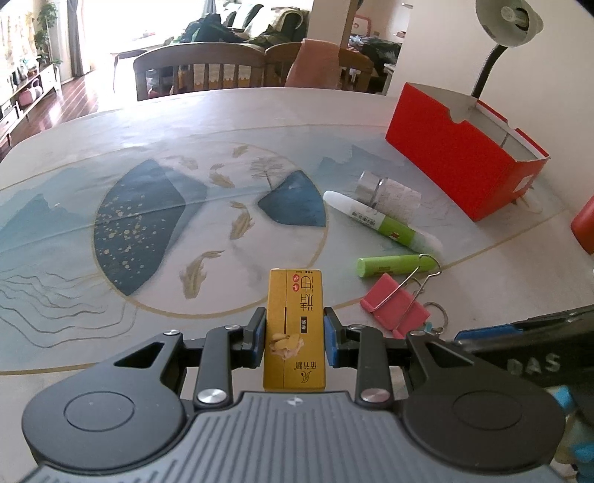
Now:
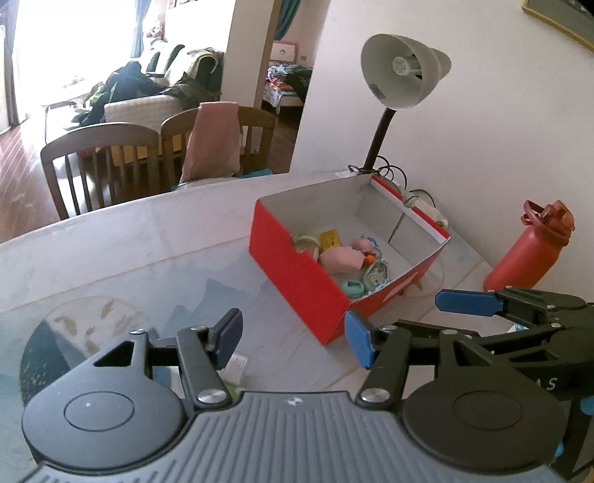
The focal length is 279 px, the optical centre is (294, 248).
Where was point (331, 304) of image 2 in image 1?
[484, 164]
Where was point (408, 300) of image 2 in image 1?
[520, 211]
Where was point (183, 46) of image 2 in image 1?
[262, 6]
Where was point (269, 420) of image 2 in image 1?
on the gripper
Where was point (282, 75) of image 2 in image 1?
[358, 45]
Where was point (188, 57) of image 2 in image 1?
[271, 12]
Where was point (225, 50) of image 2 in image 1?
[310, 9]
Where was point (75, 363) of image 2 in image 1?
[190, 193]
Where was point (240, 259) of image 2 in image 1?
[377, 139]
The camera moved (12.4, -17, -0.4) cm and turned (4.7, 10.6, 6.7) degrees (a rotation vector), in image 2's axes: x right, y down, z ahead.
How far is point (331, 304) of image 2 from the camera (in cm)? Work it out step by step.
Match in image 1: (484, 164)
Lens distortion: too large to triangulate
Depth ≈ 32.6 cm
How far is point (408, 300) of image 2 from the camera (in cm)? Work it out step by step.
Match in image 1: (520, 211)
Lens distortion: too large to triangulate
Depth ≈ 45.7 cm
